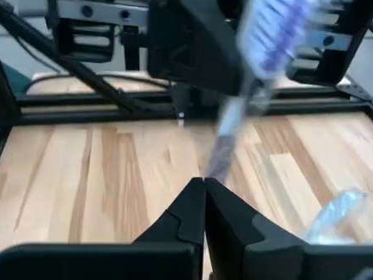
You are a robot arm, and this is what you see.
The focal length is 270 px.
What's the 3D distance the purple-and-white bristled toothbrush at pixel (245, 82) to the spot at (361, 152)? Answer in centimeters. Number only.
52.7

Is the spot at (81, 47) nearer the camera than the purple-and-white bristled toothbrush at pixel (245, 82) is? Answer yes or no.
no

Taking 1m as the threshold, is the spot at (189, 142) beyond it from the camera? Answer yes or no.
no

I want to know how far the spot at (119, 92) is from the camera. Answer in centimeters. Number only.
47.7

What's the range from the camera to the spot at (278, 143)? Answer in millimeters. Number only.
512

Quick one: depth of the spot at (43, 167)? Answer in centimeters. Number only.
41.9

